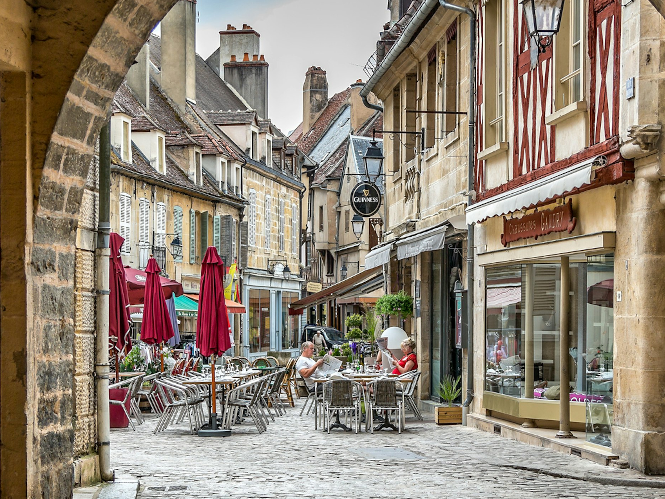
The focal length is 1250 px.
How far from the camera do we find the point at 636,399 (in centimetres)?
992

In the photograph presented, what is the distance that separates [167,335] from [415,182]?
475 cm

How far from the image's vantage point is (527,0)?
1041 cm

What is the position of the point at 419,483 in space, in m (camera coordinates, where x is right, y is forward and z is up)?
(0.66, 9.42, -1.77)

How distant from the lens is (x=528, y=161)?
13162 mm

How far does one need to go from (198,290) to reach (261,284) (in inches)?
276

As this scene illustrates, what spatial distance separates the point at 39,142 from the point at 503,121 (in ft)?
27.8

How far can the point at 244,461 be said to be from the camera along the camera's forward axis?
11163mm

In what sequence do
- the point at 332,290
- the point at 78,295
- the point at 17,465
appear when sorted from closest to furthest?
the point at 17,465 → the point at 78,295 → the point at 332,290

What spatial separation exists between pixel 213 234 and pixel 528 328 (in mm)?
23619

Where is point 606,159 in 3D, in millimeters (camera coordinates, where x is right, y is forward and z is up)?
(2274, 10315, 745)

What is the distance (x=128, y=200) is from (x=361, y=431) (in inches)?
573

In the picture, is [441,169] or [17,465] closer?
[17,465]

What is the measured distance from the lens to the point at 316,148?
166 feet

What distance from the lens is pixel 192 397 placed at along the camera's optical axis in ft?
50.2

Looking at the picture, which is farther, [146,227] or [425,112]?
[146,227]

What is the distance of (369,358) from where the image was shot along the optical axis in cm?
2230

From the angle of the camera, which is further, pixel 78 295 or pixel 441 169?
pixel 441 169

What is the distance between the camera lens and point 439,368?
1798 centimetres

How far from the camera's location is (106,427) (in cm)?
889

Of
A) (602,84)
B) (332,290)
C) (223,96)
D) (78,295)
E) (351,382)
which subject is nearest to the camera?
(78,295)

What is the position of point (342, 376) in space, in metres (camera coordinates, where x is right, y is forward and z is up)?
(0.12, 15.02, -1.53)

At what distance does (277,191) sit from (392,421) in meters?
28.6
